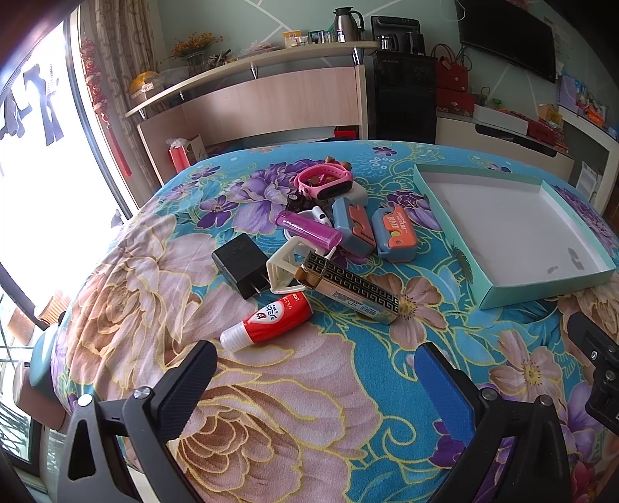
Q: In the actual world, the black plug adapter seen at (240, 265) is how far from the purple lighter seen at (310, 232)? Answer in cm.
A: about 6.9 cm
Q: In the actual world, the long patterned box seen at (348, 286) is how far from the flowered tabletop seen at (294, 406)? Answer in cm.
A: about 9.1 cm
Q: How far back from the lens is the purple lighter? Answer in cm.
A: about 21.5 cm
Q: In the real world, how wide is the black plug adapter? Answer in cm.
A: about 4.2 cm
